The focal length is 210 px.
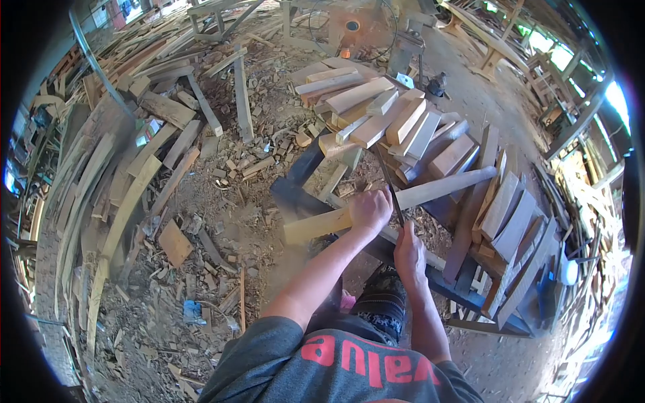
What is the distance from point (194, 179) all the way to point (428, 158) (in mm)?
1401

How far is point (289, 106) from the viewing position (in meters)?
1.501

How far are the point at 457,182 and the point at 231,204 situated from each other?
3.903 feet

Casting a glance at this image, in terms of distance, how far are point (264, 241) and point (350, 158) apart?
657 mm

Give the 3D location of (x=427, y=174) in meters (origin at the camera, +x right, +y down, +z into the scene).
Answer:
(0.281, -0.075, 0.503)

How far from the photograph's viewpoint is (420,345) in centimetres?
32.5

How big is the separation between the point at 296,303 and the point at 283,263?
81.3 cm

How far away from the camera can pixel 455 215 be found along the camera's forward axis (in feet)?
1.573

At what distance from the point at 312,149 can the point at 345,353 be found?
47.8cm

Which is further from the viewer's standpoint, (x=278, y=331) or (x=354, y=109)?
(x=354, y=109)

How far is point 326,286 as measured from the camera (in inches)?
13.41

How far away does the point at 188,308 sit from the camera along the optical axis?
0.943 metres

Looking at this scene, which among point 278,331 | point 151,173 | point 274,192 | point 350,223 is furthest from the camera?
point 151,173

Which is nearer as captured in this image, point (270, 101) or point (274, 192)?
point (274, 192)

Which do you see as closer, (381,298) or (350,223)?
(350,223)

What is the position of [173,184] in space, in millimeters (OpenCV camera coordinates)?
(-1069, -131, 1194)

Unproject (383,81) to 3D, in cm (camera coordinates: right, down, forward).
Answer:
(20.4, -40.7, 58.8)

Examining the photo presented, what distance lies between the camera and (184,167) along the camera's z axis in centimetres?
123.4

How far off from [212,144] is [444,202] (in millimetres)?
1490

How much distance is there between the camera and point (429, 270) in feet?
1.463

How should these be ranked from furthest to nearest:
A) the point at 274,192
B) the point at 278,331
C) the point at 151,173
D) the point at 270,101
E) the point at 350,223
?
the point at 270,101 → the point at 151,173 → the point at 274,192 → the point at 350,223 → the point at 278,331

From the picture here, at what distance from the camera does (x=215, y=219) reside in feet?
3.806

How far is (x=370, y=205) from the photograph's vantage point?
0.420m
